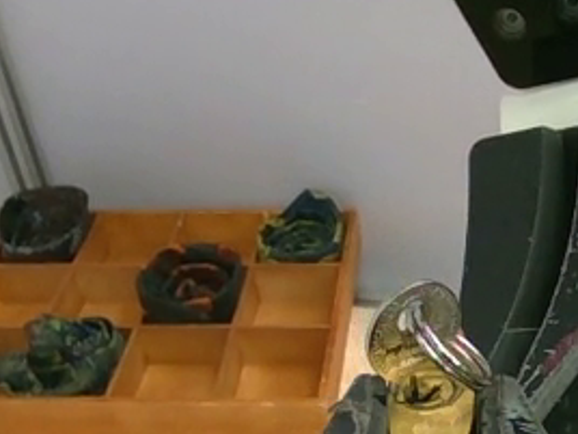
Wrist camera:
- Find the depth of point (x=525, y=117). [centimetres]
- 24.5 centimetres
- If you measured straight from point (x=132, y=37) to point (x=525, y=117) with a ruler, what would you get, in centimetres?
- 69.2 centimetres
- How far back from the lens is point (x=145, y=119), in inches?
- 37.0 inches
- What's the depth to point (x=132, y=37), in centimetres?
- 89.3 centimetres
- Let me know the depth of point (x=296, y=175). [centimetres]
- 92.0 centimetres
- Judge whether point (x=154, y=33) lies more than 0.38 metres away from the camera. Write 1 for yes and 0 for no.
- 1
